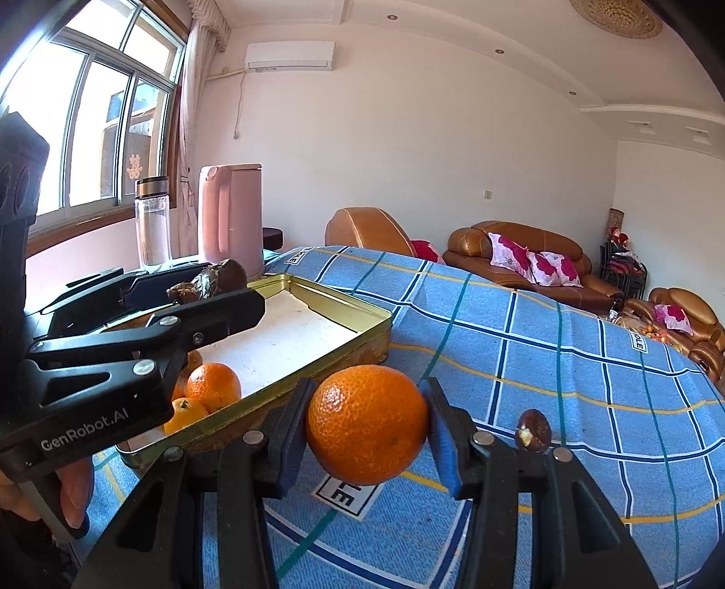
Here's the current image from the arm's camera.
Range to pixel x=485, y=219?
Approximately 265.9 centimeters
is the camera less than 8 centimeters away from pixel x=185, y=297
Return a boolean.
False
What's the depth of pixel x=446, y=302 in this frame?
Approximately 38.7 centimeters
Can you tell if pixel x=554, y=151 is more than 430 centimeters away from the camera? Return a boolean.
False
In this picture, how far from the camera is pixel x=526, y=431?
Approximately 18.1 centimeters
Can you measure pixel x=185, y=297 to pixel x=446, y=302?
Approximately 34.1 centimeters
